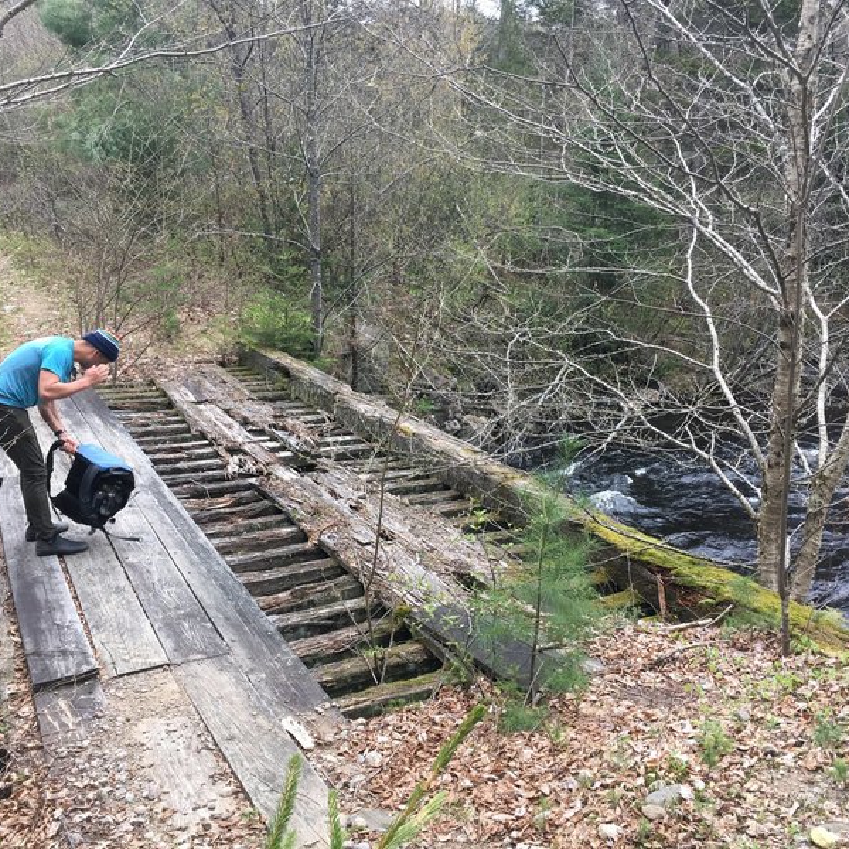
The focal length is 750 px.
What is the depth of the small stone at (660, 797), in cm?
356.4
